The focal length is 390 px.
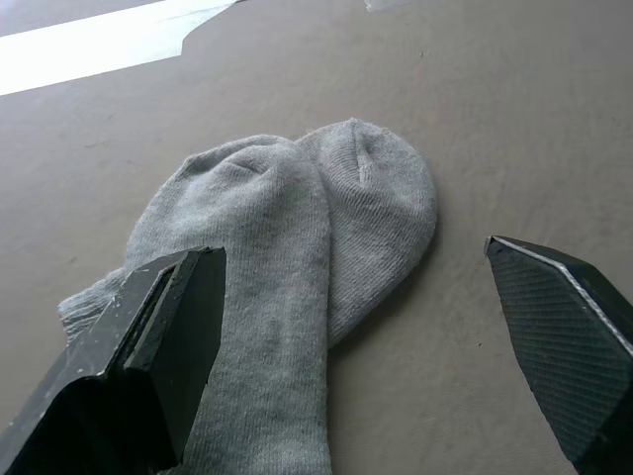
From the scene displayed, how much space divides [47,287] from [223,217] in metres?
0.10

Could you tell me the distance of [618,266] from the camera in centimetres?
14.1

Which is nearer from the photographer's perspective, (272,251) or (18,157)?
(272,251)

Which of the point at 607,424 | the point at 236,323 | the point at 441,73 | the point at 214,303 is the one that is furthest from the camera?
the point at 441,73

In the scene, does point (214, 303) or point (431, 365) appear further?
point (431, 365)

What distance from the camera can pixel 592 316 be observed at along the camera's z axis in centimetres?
6.4

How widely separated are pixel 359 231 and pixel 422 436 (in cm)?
7.6

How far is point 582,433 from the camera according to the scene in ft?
0.22

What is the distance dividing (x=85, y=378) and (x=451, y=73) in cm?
21.2

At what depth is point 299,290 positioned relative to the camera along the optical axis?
13.9 cm

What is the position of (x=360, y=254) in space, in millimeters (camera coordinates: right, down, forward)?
(17, 8, 153)

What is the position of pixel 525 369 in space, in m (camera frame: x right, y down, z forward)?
(0.046, 0.030, 0.085)

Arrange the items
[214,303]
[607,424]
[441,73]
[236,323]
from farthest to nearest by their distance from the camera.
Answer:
[441,73] → [236,323] → [214,303] → [607,424]

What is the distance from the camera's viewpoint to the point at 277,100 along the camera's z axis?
0.721 ft

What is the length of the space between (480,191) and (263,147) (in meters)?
0.10

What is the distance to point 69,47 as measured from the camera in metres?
0.29

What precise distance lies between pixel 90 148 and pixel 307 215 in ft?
0.52

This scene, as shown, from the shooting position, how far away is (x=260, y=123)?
0.698 ft

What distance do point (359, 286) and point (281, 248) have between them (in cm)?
3.3

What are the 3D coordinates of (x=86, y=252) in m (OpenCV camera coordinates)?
(-0.114, 0.009, 0.191)

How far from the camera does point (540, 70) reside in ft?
0.64

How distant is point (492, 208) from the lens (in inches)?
6.35
